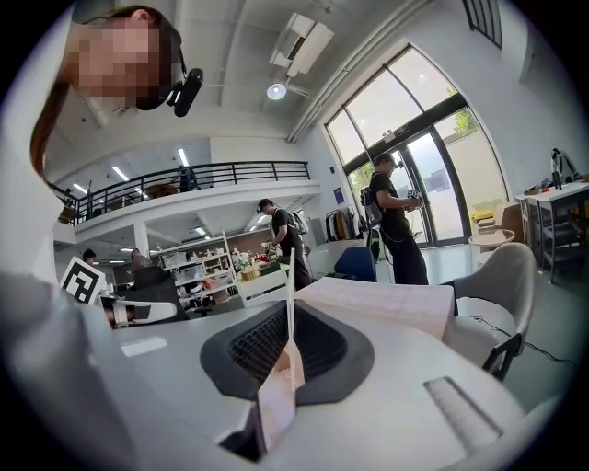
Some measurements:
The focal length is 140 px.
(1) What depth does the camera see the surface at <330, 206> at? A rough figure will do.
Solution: 14 feet
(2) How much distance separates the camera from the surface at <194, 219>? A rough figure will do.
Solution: 13 feet
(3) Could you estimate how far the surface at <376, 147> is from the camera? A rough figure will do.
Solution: 9 feet
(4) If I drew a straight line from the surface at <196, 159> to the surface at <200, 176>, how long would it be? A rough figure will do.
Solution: 6 feet
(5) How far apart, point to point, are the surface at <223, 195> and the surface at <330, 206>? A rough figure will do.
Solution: 10 feet
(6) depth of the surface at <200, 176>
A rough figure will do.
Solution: 11 feet
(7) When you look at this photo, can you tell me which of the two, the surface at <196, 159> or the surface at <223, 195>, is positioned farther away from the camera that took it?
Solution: The surface at <196, 159>
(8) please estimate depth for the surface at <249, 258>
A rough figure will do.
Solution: 5 feet
